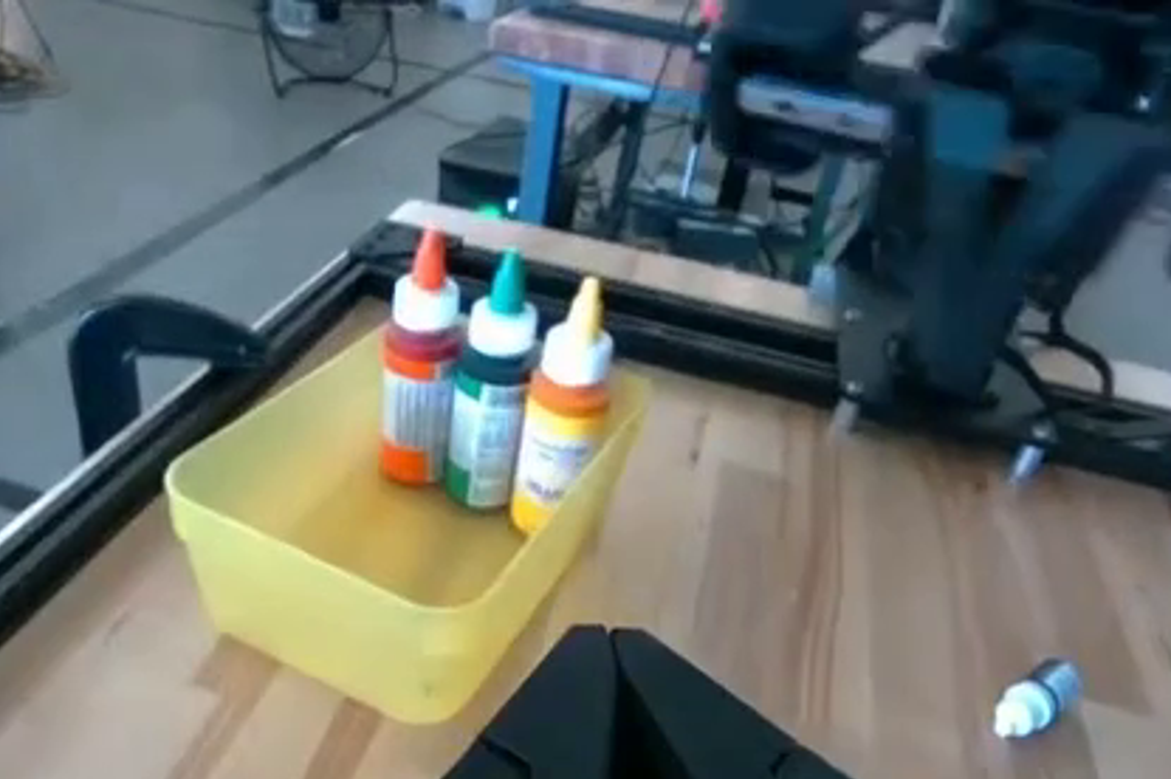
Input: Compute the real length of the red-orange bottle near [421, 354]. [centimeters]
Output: 11.8 centimetres
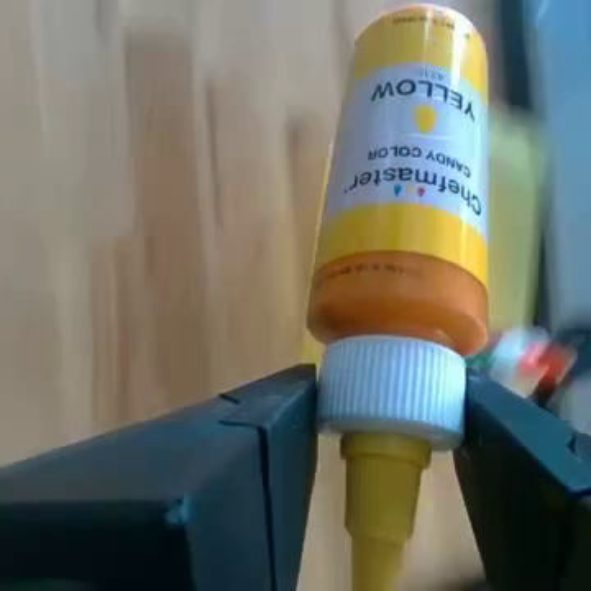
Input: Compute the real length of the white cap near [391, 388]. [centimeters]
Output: 2.5 centimetres
